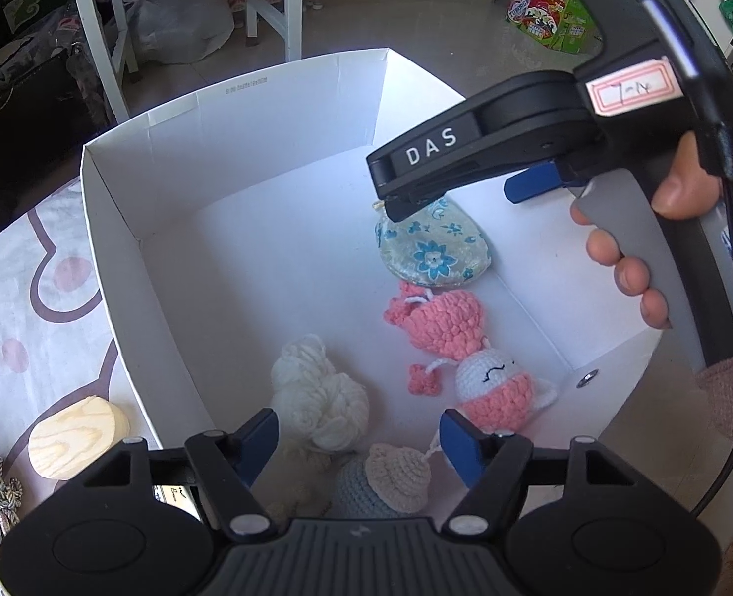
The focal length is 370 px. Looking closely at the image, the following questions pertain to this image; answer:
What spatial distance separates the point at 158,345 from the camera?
0.191m

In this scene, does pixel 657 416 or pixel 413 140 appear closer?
pixel 413 140

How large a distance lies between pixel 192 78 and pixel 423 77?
2.405 ft

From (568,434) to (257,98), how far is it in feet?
1.008

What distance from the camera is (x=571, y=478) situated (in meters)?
0.067

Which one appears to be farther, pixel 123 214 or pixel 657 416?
pixel 657 416

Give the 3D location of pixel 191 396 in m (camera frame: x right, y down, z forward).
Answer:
(-0.109, 0.059, 0.205)

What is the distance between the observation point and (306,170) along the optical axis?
33.7cm

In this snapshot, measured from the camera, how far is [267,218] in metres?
0.305

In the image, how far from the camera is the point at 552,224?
23.0cm

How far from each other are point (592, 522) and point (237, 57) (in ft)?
3.395

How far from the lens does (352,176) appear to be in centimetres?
34.1

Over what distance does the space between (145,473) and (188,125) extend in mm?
248

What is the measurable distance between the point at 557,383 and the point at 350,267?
0.192 m

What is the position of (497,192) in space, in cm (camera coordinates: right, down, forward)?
(10.0, -8.2, 26.3)

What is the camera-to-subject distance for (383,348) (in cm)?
26.2

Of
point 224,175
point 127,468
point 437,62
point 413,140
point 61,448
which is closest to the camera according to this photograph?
point 127,468

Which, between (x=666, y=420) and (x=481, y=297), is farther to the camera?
(x=666, y=420)

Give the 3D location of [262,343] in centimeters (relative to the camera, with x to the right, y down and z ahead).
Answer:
(-7.4, 3.1, 25.3)

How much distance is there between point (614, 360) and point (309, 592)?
23.7 centimetres

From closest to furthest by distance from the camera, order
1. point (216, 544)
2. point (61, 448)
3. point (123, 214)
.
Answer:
point (216, 544) → point (61, 448) → point (123, 214)

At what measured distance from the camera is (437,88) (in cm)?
25.6

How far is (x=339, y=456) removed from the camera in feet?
0.705
